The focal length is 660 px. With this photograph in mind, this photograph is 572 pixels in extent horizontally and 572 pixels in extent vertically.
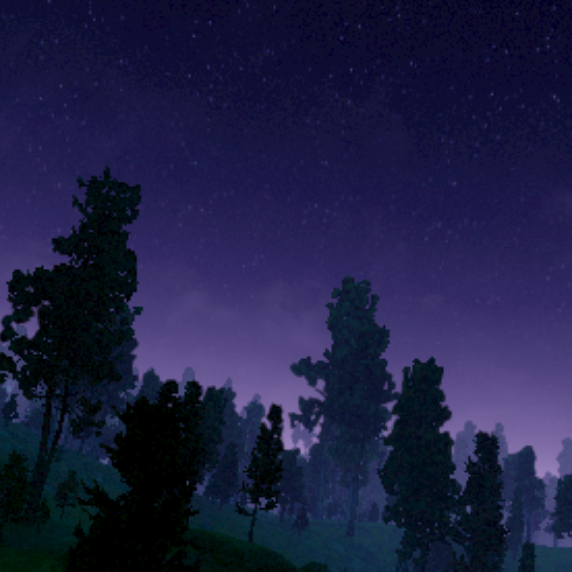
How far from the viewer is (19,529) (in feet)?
226

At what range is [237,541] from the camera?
72.2m

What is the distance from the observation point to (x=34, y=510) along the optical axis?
7223 cm

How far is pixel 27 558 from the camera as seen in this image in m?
58.7

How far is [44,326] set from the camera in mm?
80429

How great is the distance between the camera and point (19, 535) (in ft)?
216

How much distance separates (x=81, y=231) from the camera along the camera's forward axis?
268 feet

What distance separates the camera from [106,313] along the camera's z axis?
8000cm

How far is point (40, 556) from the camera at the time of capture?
58965 mm
